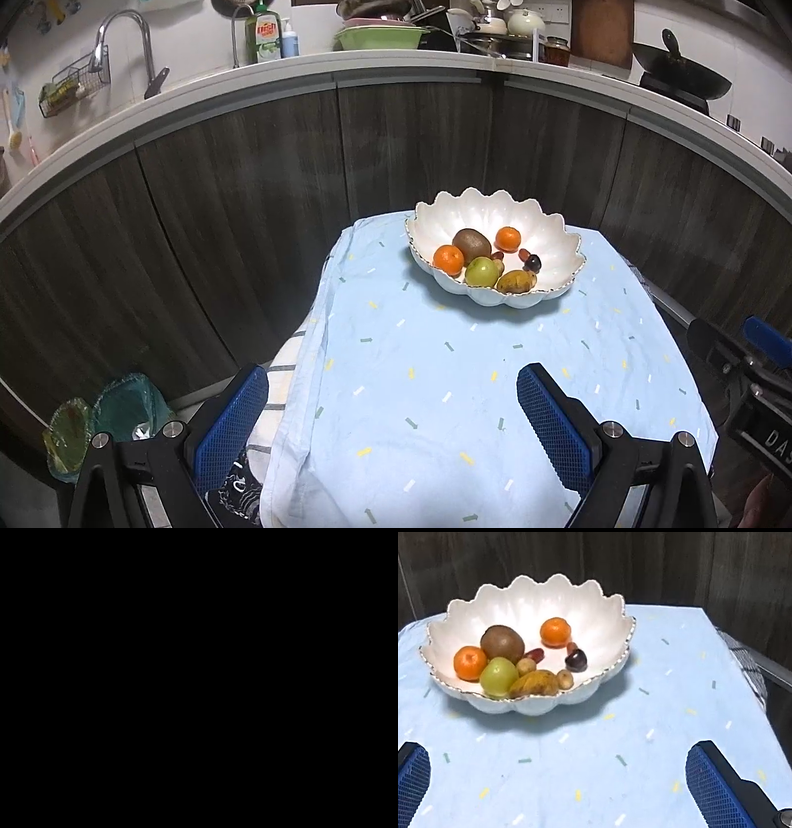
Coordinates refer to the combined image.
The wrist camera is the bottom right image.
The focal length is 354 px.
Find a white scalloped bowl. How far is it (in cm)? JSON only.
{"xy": [597, 618], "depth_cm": 52.1}
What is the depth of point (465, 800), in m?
0.32
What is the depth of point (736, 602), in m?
0.54
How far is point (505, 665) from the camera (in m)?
0.42
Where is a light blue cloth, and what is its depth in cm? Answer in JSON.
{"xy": [579, 824], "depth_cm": 29.5}
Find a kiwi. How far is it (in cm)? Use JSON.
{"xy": [500, 642], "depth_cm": 46.3}
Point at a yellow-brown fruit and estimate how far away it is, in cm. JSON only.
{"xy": [532, 683], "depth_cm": 39.1}
